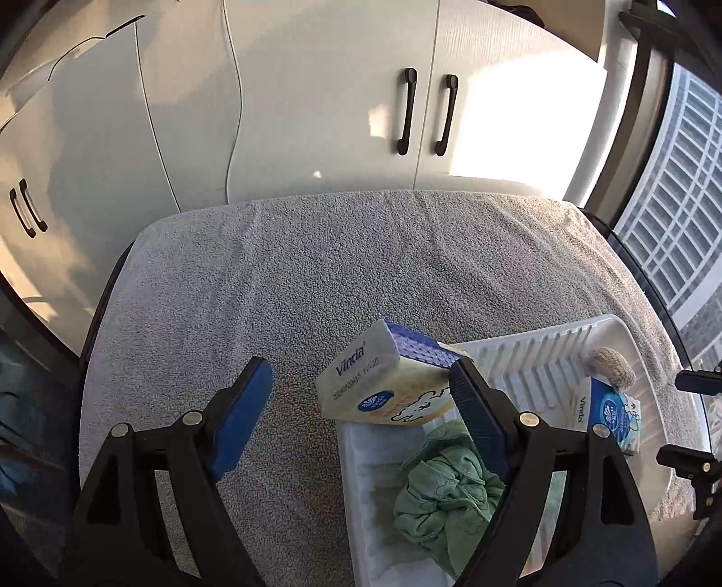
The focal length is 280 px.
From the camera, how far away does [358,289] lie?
0.747ft

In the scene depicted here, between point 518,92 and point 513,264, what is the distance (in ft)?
0.978

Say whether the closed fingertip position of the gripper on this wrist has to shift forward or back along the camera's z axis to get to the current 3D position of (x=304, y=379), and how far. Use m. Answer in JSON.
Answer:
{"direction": "forward", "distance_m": 0.046}

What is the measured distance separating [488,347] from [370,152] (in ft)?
1.023

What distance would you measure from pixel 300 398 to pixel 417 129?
14.38 inches

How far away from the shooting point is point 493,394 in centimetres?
8.1

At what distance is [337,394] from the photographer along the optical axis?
0.110 metres

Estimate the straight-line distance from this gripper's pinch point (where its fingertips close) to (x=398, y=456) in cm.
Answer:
6.6

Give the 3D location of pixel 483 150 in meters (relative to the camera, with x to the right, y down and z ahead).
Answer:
(0.204, -0.225, 0.383)

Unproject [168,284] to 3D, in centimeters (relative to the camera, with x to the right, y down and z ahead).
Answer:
(-18.1, -0.3, 22.2)

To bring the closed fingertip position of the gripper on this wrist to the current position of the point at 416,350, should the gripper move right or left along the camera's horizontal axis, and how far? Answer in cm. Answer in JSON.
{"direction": "right", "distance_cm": 2.2}

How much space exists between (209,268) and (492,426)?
25.4 cm

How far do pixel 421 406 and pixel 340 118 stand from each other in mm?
342

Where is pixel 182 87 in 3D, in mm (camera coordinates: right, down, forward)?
(-218, -249, 225)

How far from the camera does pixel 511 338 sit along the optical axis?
0.552 ft

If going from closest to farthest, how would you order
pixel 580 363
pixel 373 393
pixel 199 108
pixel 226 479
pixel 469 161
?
pixel 373 393 → pixel 226 479 → pixel 580 363 → pixel 199 108 → pixel 469 161

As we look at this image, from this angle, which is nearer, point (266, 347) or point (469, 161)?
point (266, 347)

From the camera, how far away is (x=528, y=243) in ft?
0.927

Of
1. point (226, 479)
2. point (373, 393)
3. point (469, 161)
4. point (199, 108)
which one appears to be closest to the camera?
point (373, 393)

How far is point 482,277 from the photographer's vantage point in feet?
0.785

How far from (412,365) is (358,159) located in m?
0.344

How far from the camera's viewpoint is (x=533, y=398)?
166 mm

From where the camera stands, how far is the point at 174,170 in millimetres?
311

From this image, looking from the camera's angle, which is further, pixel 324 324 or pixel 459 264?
pixel 459 264

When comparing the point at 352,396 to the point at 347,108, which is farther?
the point at 347,108

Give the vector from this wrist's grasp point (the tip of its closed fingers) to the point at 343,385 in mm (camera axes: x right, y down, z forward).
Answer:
(-6, 5, -22)

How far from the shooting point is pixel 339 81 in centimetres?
27.5
